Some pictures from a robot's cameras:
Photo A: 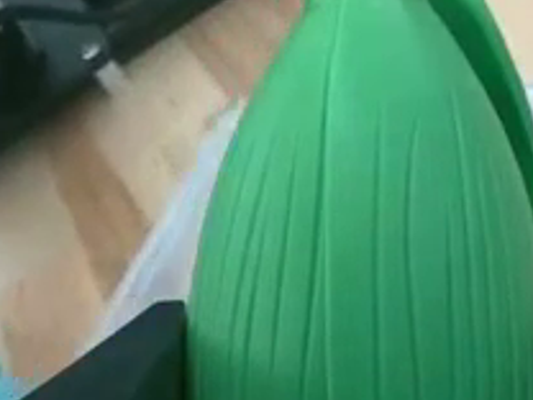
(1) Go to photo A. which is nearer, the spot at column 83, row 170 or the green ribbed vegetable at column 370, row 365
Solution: the green ribbed vegetable at column 370, row 365
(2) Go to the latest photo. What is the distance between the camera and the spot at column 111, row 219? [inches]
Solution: 14.1 in
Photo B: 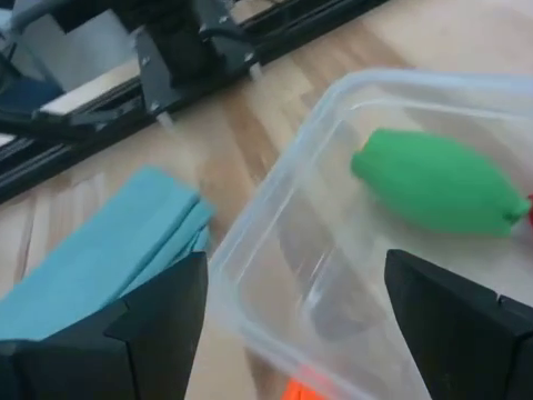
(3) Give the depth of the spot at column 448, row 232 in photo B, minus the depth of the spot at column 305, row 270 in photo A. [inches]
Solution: 5.1 in
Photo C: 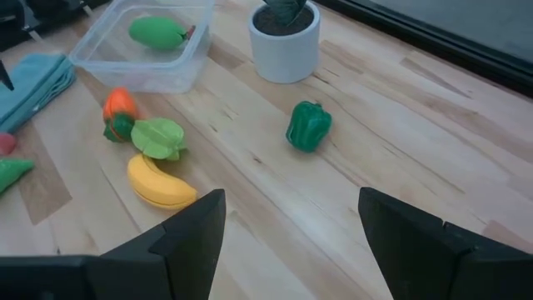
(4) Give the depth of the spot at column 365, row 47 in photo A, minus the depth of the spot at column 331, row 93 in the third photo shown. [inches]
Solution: -11.0 in
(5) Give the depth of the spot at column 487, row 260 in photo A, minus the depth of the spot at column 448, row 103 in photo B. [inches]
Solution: -4.4 in
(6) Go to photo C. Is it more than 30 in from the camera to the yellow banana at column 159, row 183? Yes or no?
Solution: no
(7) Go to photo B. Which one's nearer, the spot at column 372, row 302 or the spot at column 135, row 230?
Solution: the spot at column 372, row 302
